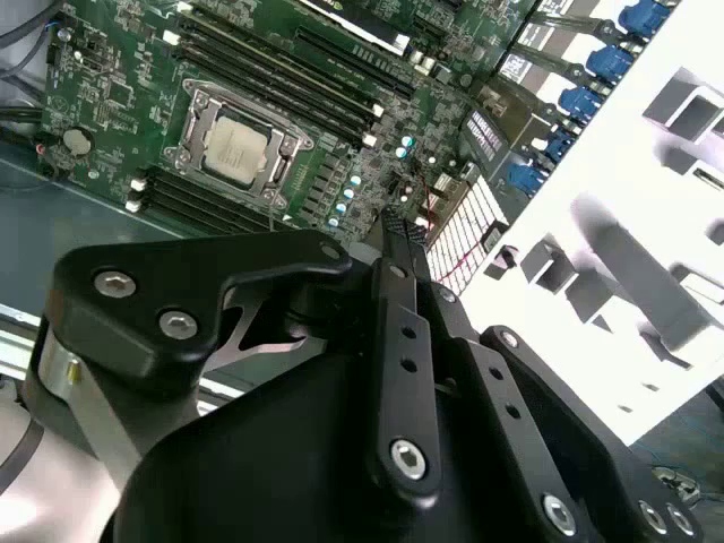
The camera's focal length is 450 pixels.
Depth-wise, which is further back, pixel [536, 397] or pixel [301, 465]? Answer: Pixel [536, 397]
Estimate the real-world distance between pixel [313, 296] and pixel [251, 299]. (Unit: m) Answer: 0.017 m
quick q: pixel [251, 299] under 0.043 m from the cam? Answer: No
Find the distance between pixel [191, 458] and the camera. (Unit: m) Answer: 0.056 m
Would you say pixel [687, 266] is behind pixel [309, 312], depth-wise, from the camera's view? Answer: Yes
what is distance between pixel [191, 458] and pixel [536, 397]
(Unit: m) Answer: 0.078 m
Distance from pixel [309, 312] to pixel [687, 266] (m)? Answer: 0.326 m
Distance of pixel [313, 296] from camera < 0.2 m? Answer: Yes
